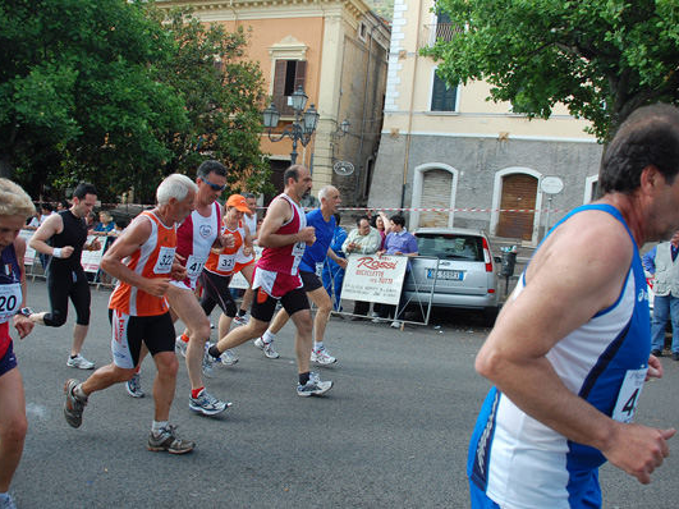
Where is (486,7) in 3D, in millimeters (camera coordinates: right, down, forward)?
(2665, -4485, 10813)

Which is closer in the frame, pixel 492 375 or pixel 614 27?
pixel 492 375

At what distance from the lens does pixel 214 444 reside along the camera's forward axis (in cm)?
442

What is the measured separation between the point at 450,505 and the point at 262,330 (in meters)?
2.84

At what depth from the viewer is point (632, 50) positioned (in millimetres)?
9280

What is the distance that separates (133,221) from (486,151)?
22.2 m

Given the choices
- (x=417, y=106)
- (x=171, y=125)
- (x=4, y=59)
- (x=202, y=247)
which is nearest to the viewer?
(x=202, y=247)

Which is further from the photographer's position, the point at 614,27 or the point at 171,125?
the point at 171,125

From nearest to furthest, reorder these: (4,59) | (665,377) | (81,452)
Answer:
(81,452), (665,377), (4,59)

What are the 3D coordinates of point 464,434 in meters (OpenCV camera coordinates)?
(1.03, 1.48, 4.90)

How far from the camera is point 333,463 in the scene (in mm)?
4152

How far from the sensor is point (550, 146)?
23.7 metres

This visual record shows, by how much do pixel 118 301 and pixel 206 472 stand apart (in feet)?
4.53

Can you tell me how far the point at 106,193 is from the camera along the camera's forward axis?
77.4ft

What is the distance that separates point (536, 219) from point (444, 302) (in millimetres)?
14837

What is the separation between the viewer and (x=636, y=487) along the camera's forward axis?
160 inches

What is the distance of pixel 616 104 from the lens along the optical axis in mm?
10766

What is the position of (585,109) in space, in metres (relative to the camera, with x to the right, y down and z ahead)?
(5.35, -3.17, 13.02)

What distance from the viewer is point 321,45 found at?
27.2 metres

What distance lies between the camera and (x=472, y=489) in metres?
1.83

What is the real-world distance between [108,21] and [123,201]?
13298 millimetres

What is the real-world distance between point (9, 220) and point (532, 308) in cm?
281

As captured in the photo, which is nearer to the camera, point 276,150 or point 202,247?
point 202,247
